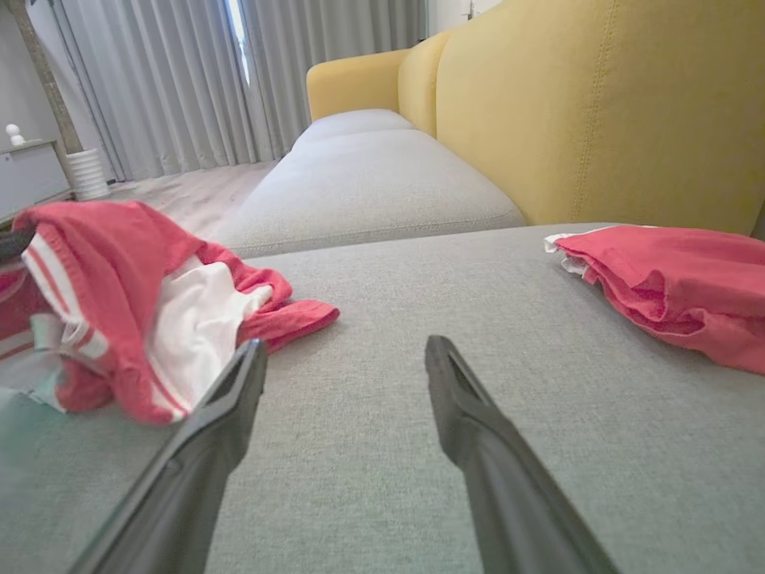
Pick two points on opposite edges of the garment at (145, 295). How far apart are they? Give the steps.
True size ≈ 15.2 cm
Opposite edges: (88, 409), (180, 228)
Size in pixels = √((180 - 88)² + (409 - 228)²) = 203 px
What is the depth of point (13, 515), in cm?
20.4
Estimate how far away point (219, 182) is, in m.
2.953
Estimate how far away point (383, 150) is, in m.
1.078
